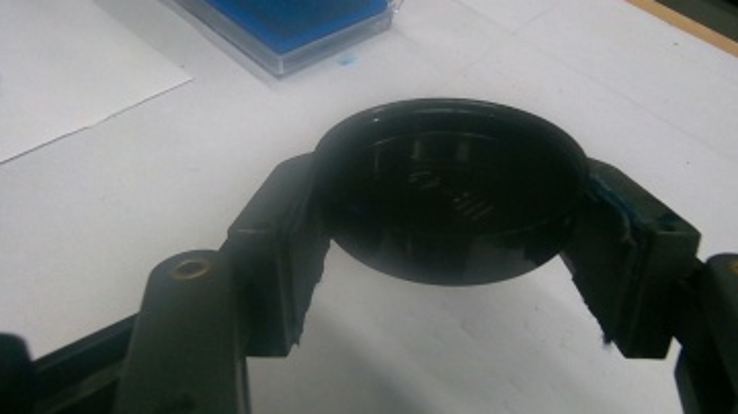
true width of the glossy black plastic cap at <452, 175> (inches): 1.9
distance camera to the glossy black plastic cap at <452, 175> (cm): 9.3
